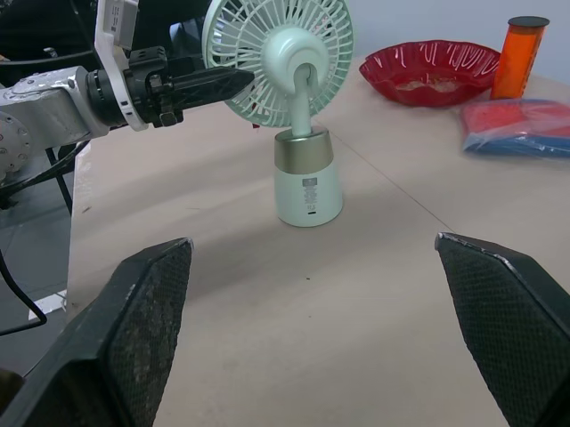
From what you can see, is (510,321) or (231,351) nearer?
(510,321)

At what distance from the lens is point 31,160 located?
273 millimetres

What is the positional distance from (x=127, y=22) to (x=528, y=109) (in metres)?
0.48

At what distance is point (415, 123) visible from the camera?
0.53m

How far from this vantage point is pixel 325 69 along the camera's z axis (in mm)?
297

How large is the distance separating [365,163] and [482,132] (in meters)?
0.14

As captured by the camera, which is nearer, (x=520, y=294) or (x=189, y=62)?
(x=520, y=294)

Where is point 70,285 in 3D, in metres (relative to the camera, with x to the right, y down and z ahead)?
(-0.227, 0.074, 0.367)

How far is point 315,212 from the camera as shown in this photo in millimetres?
372

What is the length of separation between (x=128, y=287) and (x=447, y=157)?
0.46 metres

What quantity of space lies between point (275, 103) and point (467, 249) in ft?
0.90

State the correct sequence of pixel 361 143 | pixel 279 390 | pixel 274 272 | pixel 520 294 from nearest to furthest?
pixel 520 294 → pixel 279 390 → pixel 274 272 → pixel 361 143

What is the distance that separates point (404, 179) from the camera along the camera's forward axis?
427 millimetres

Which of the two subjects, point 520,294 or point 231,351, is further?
point 231,351

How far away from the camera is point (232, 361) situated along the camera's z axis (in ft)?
0.92

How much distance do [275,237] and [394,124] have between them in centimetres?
28.7

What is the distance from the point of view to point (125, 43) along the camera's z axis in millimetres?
284

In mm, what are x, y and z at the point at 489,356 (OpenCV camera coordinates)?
(45, 31, 76)

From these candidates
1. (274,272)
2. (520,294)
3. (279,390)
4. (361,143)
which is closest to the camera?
(520,294)

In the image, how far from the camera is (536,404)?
0.06 m

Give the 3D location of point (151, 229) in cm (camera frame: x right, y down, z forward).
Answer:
(-15.9, 1.8, 41.4)

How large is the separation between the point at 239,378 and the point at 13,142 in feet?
0.81

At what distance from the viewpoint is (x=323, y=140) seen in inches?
13.56
